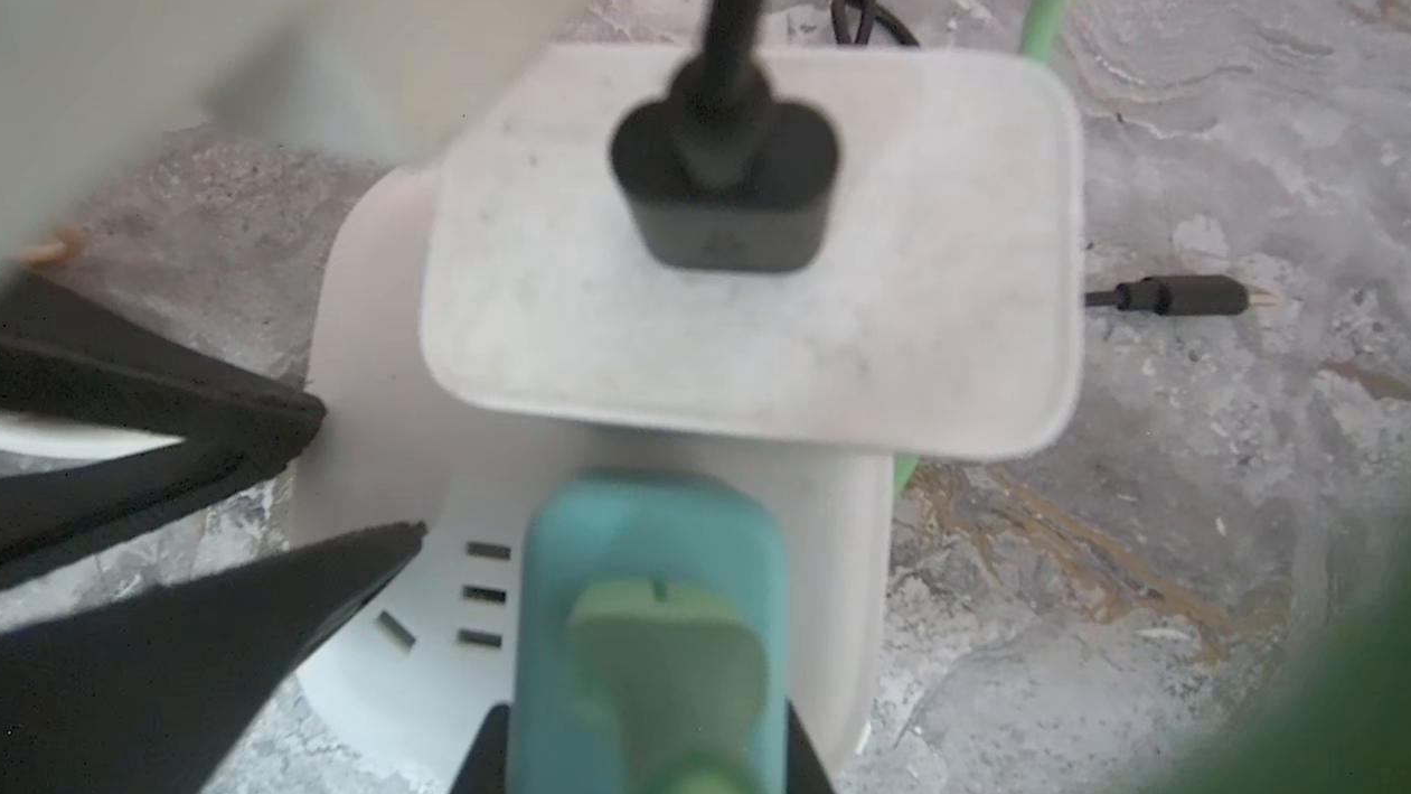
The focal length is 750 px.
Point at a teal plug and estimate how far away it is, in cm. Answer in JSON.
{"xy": [654, 556], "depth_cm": 6.9}
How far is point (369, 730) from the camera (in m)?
0.121
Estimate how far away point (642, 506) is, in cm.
7.0
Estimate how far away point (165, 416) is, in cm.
9.5
